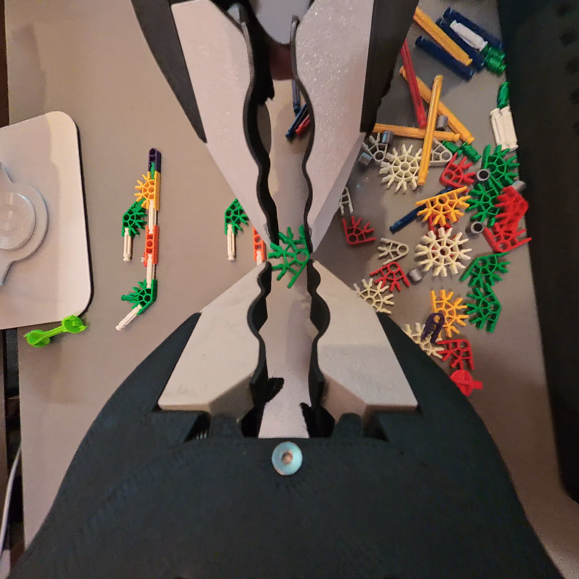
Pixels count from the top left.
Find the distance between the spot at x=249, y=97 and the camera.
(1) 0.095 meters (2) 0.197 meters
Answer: 1
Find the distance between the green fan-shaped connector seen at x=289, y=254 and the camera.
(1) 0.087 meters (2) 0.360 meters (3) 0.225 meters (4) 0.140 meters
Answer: 4
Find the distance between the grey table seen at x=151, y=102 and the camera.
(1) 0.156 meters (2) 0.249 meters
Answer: 2
